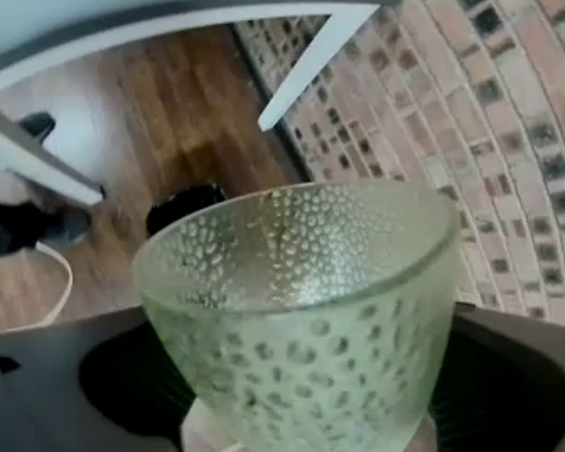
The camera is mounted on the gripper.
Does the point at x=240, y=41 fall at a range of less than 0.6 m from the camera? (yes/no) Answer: No
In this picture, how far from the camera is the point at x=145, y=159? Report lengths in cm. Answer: Approx. 91.0 cm
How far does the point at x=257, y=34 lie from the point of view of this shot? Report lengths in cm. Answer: Approx. 82.9 cm
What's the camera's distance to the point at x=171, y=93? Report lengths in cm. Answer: Approx. 93.0 cm
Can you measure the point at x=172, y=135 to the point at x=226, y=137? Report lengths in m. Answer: Approx. 0.218 m
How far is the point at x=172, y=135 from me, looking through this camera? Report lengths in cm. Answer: Approx. 93.9 cm
